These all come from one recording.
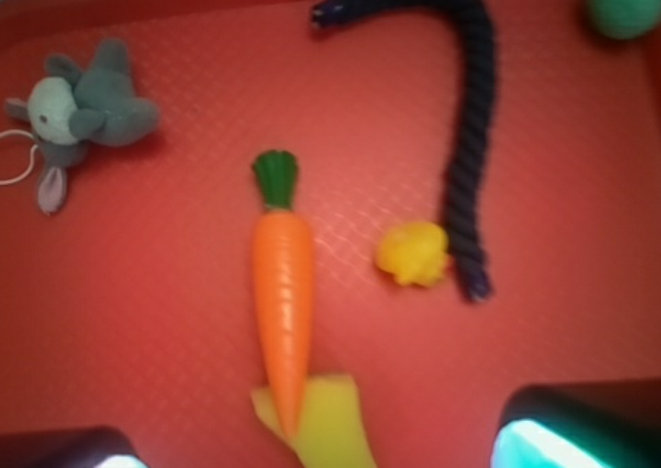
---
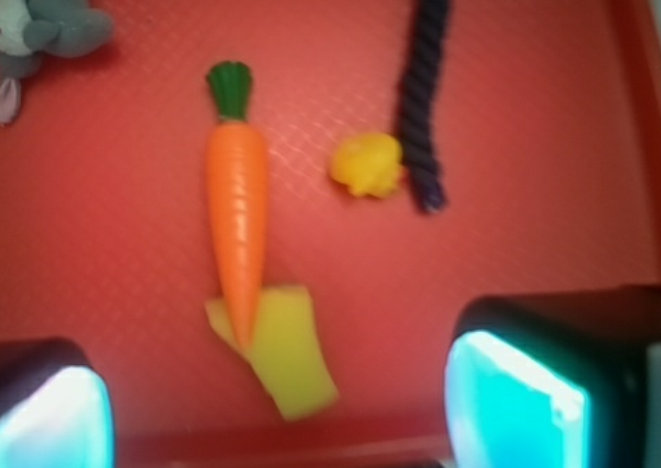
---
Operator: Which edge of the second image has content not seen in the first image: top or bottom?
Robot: bottom
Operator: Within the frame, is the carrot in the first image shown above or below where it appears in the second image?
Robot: below
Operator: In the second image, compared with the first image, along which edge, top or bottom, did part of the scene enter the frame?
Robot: bottom
